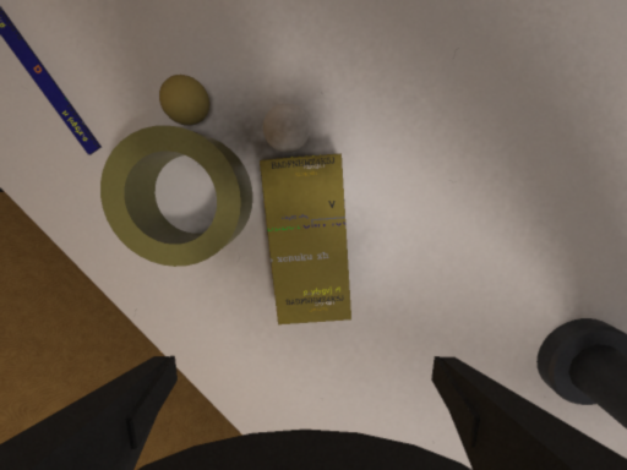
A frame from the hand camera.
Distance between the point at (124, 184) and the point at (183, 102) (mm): 81 mm
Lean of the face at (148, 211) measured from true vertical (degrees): 0 deg
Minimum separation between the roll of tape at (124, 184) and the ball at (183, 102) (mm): 5 mm
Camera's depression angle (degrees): 78 deg
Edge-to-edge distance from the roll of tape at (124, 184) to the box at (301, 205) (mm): 17 mm
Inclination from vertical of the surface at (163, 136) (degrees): 90 deg
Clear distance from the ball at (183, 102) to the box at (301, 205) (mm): 63 mm
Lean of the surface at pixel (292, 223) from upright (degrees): 90 deg
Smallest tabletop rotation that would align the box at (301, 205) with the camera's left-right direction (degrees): 85 deg
